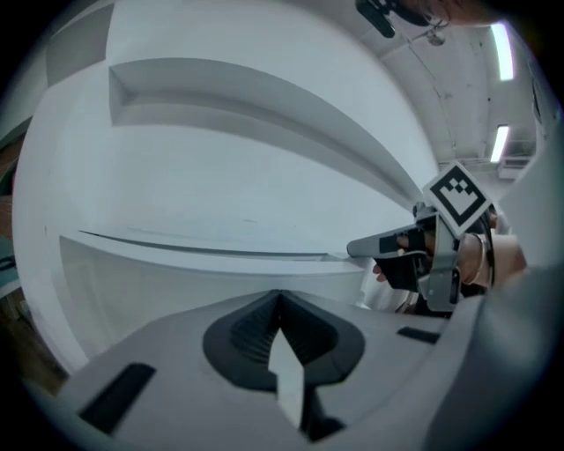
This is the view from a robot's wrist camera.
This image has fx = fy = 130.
(1) Where along the depth axis is the spot at pixel (293, 144), counting from the camera? [cm]
Solution: 48.7
(2) distance camera the spot at pixel (201, 181)
[cm]
Solution: 36.5
(3) Work out how far the spot at pixel (307, 228) is from the camera's viewpoint. [cm]
Solution: 54.0
(4) Along the viewing direction, how far away is the spot at pixel (315, 245)? [cm]
Solution: 56.3
(5) The spot at pixel (310, 166) further away than the spot at pixel (223, 235)? Reply YES or NO.
Solution: YES
